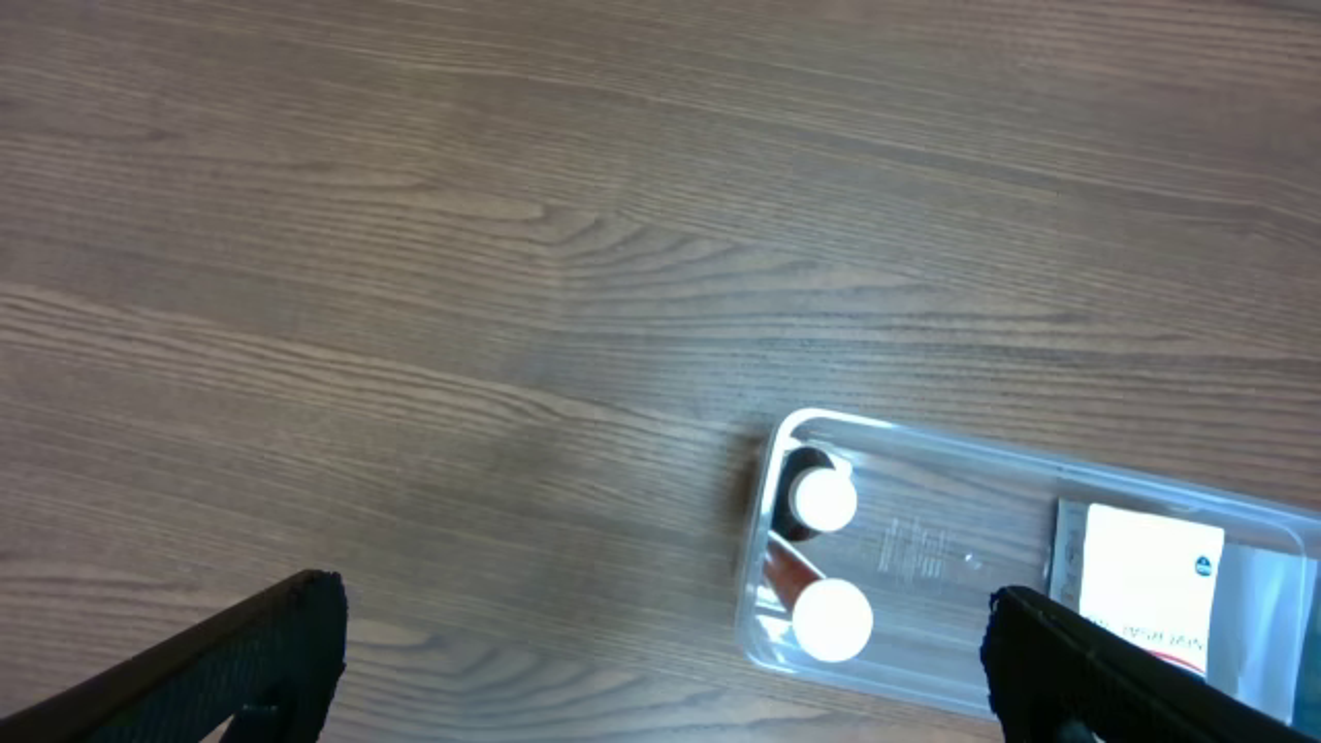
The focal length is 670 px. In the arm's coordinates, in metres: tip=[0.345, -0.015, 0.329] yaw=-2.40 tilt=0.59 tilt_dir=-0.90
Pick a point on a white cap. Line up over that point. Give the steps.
White cap: pixel (832, 609)
Going straight down, the gripper lands at: (635, 494)
Offset right in the image ~ 0.084 m
Offset up in the image ~ -0.042 m
Image right, in the arm's axes = (cos(yaw), sin(yaw)) = (cos(-2.40), sin(-2.40)) = (-0.737, -0.675)
Image up, in the arm's axes = (-sin(yaw), cos(yaw)) = (0.675, -0.737)
Move = offset right * image right + offset up * image up = 0.084 * (-0.737, -0.675) + (-0.042) * (0.675, -0.737) = (-0.090, -0.026) m
Target = tip + move = (0.345, -0.015) + (-0.090, -0.026) = (0.255, -0.041) m
Length of the move = sqrt((-0.090)**2 + (-0.026)**2) = 0.094 m
Already lined up (within 0.02 m)? 0.094 >= 0.02, so no
